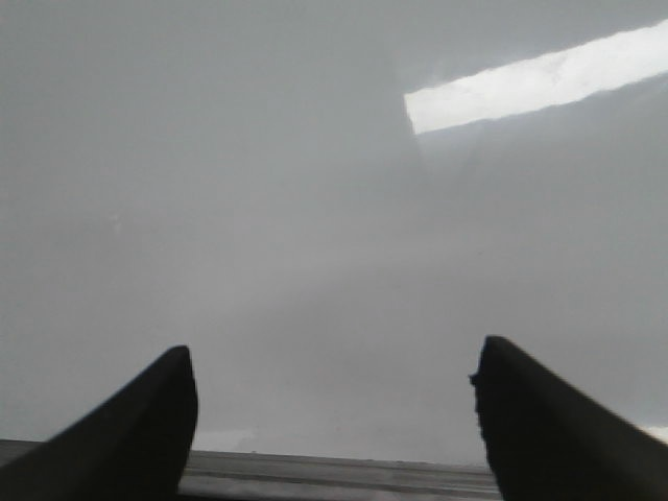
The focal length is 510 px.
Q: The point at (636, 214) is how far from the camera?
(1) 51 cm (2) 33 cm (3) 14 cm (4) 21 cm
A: 4
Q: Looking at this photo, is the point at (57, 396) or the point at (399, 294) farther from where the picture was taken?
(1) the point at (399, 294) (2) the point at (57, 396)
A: 2
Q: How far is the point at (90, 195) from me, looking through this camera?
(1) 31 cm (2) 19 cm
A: 1
